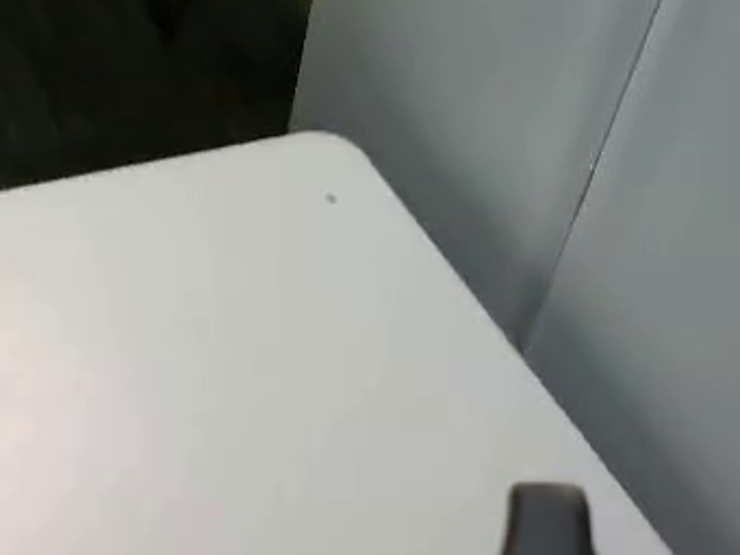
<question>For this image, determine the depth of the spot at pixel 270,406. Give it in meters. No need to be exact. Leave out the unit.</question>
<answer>0.89</answer>
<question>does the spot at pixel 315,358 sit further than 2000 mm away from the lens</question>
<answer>nope</answer>
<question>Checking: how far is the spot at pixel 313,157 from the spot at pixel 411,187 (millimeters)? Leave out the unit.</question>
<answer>116</answer>
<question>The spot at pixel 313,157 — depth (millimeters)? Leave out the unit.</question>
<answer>1095</answer>
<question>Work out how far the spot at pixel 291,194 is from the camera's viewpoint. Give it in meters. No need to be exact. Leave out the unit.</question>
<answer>1.06</answer>
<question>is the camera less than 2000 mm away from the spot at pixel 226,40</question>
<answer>nope</answer>
